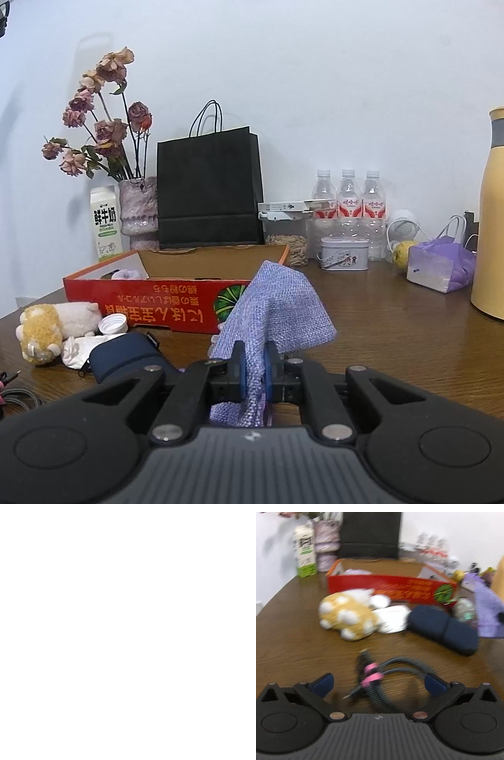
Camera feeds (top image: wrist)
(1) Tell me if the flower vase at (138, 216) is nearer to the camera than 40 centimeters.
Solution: No
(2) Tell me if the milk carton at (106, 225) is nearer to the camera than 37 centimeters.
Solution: No
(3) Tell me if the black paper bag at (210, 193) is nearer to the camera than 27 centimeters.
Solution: No
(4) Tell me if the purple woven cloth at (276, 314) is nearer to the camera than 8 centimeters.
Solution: No
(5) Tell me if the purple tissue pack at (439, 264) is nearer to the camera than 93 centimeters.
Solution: Yes
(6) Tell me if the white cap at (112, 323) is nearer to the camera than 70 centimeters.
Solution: Yes
